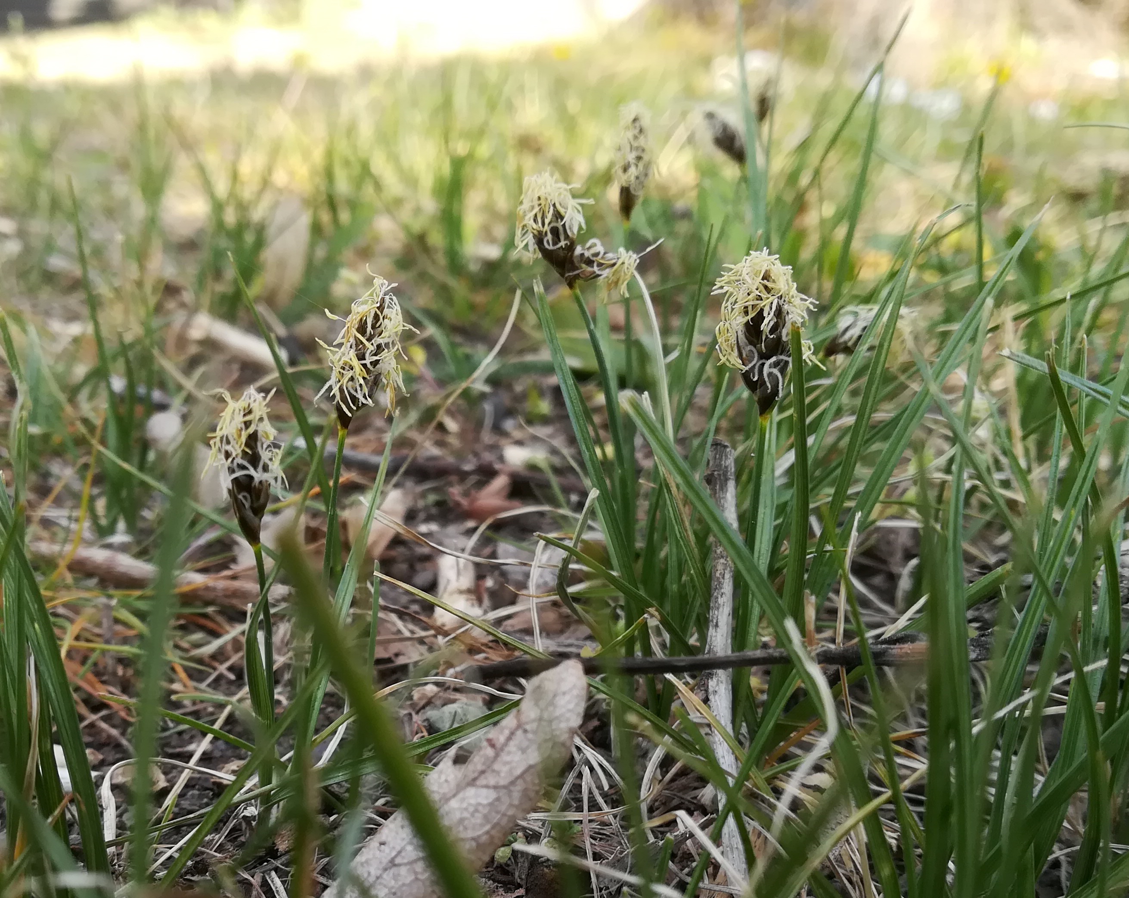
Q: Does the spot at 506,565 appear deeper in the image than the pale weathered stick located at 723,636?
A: yes
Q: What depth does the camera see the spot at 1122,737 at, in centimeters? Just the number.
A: 12.5
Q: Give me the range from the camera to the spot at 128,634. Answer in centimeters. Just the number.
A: 19.1
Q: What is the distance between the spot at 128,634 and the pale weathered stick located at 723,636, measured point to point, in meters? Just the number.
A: 0.109
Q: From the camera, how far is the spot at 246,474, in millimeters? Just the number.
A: 130
